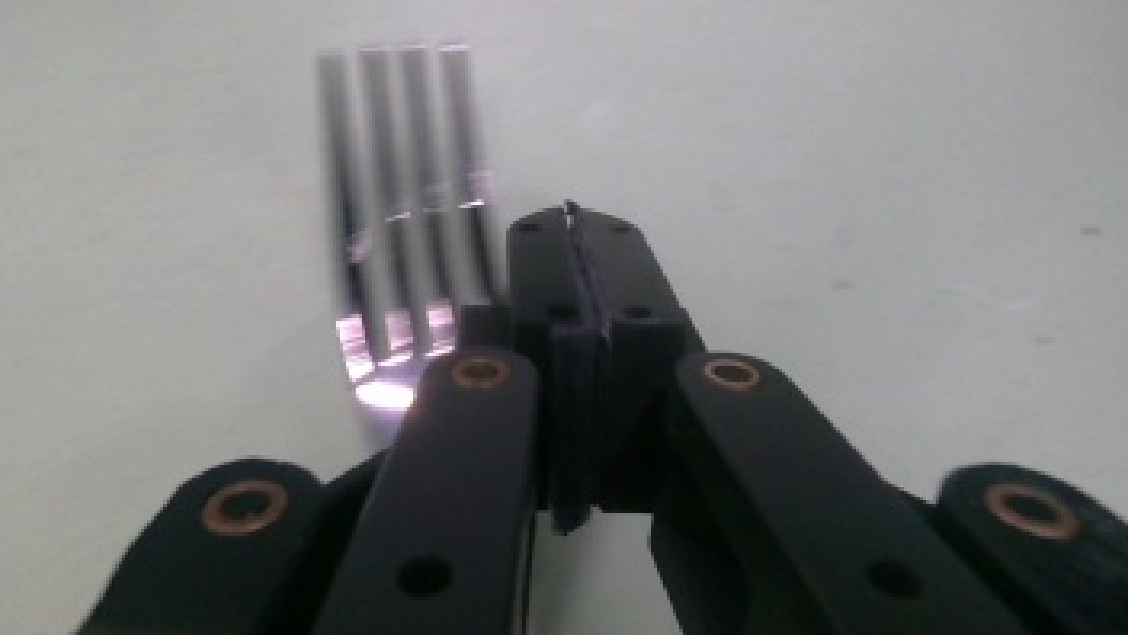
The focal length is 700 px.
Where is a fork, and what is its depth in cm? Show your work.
Position in the image: (411, 177)
Endpoints: (338, 248), (488, 237)
Size in the image = √((488 − 338)² + (248 − 237)²) = 150 px
Actual size ≈ 2.3 cm
Distance = focal length × actual size / size in the image = 700 × 2.3 / 150 = 10.7 cm
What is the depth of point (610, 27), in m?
0.12
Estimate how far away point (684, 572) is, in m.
0.08
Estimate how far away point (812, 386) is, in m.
0.12
